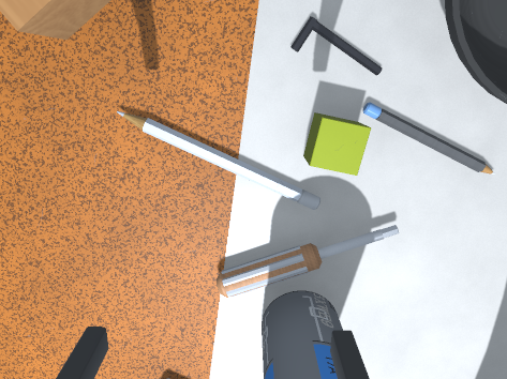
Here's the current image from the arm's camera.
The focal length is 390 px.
The gripper is lined up with the cube at (336, 143) once it moves 5.6 centimeters to the right and 4.3 centimeters up.
For pointing at the pencil at (224, 161), the required shift in the wrist image is up.
Aiming the tool tip at the pencil at (426, 138) without moving forward requires 11.4 centimeters to the right and 4.2 centimeters up.
From the fingertips, the distance to the screwdriver comes to 12.0 centimeters.
The approach depth from the fingertips to the hex key is about 12.8 centimeters.
